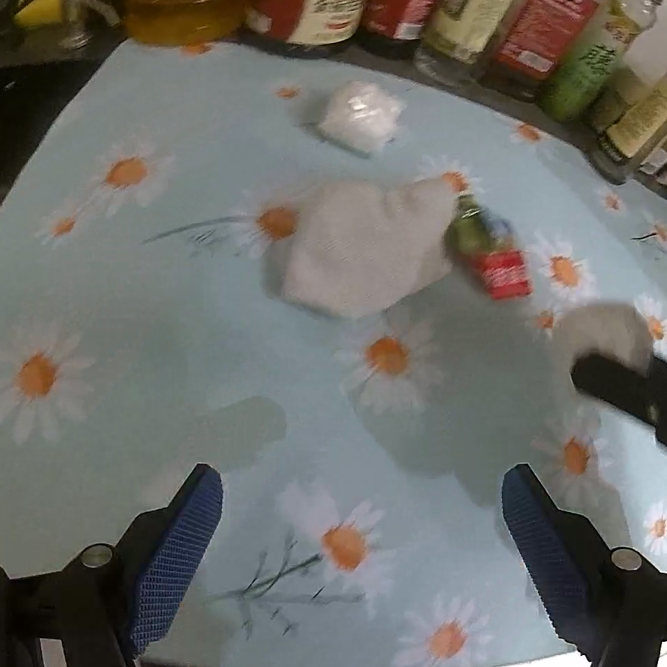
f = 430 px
The depth of the tissue is 201 mm.
The real-world width of the tissue is close to 81 mm.
